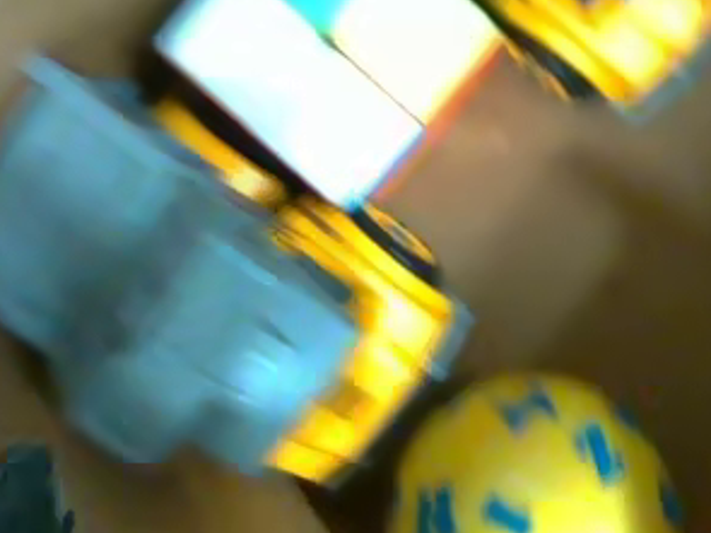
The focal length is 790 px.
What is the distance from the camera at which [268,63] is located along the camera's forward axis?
0.525ft

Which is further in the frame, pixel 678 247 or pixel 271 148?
pixel 678 247

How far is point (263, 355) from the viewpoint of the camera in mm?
148

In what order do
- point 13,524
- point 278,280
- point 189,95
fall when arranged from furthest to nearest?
point 189,95
point 278,280
point 13,524

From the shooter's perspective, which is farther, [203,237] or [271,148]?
[271,148]

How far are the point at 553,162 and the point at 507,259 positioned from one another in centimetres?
2.8

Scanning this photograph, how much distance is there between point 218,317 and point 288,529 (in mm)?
63

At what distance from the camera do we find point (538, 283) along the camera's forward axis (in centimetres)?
20.6

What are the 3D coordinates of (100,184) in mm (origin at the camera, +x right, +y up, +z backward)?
(-49, 16, -156)

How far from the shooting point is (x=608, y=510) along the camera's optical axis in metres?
0.156

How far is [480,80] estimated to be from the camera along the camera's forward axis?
200mm

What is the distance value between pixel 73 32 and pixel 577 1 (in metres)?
0.101

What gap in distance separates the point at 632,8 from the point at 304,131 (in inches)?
2.78

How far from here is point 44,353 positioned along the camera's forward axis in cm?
16.4

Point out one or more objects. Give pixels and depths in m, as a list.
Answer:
- cube (324, 44): 0.158 m
- yellow ball (533, 507): 0.157 m

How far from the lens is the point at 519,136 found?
201mm

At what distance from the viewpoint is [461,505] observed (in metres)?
0.163

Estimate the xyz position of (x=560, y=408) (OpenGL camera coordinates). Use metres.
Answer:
(0.044, -0.030, -0.166)
